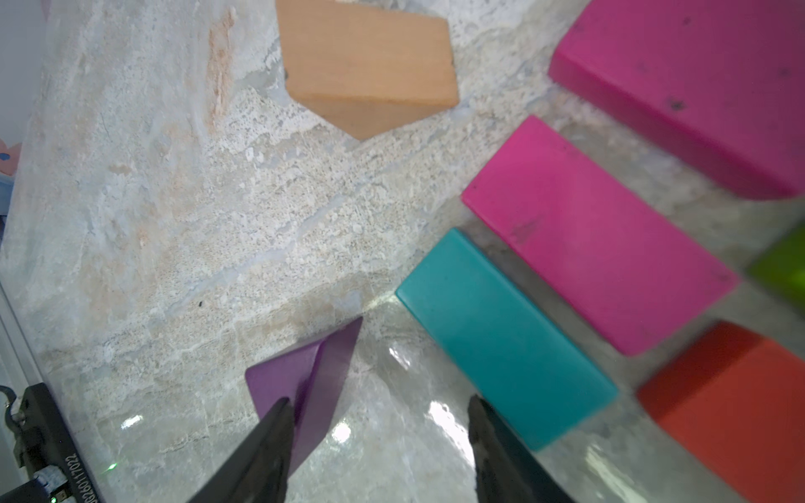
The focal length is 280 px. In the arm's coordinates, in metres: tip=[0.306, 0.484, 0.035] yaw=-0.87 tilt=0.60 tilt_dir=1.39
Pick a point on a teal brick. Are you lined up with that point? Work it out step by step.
Teal brick: at (500, 335)
Where the gripper would land, going straight down: (406, 386)
Gap right in the picture ≈ 0.035 m
Gap up in the picture ≈ 0.027 m
Picture right, in the arm's axes = (cos(yaw), sin(yaw)) = (cos(-0.87), sin(-0.87)) = (0.645, -0.764)
Picture up, in the arm's axes = (-sin(yaw), cos(yaw)) = (0.764, 0.645)
Move = gap right × picture right + gap up × picture up = 0.035 × (0.645, -0.764) + 0.027 × (0.764, 0.645) = (0.043, -0.009) m
Target = tip + move = (0.306, 0.484) + (0.043, -0.009) = (0.349, 0.475) m
Distance to move = √(0.043² + (-0.009)²) = 0.044 m
Lined up (within 0.02 m)? 0.044 ≥ 0.02, so no
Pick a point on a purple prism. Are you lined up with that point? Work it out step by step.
Purple prism: at (305, 378)
Where the gripper would land, going straight down: (406, 386)
Gap right in the picture ≈ -0.026 m
Gap up in the picture ≈ 0.010 m
Picture right, in the arm's axes = (cos(yaw), sin(yaw)) = (cos(-0.87), sin(-0.87)) = (0.645, -0.764)
Picture up, in the arm's axes = (-sin(yaw), cos(yaw)) = (0.764, 0.645)
Move = gap right × picture right + gap up × picture up = -0.026 × (0.645, -0.764) + 0.010 × (0.764, 0.645) = (-0.009, 0.026) m
Target = tip + move = (0.306, 0.484) + (-0.009, 0.026) = (0.297, 0.510) m
Distance to move = √((-0.009)² + 0.026²) = 0.028 m
Lined up (within 0.02 m)? 0.028 ≥ 0.02, so no
